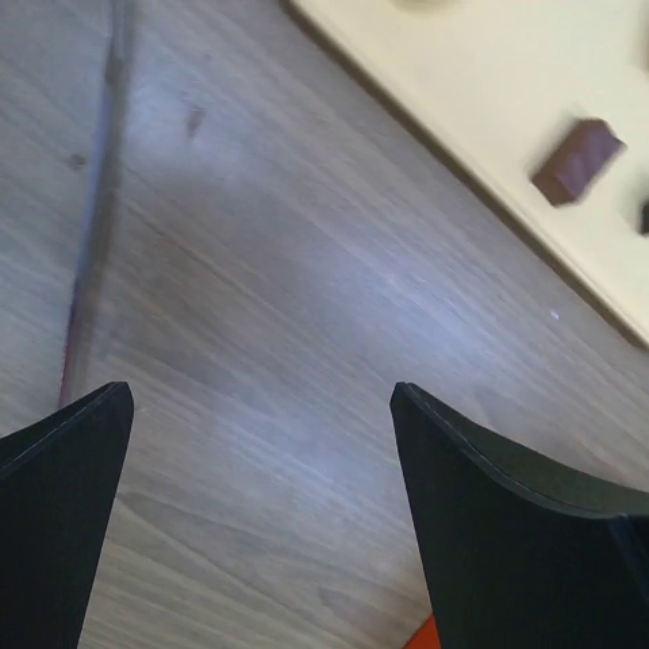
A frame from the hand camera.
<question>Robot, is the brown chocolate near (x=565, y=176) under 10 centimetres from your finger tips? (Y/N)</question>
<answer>N.</answer>
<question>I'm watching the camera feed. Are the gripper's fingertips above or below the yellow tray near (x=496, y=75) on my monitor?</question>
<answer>Below.</answer>
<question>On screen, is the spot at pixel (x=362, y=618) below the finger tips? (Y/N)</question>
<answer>Y.</answer>
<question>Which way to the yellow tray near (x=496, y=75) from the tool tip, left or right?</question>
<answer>Right.</answer>
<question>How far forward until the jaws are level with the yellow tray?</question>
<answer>15 centimetres.</answer>
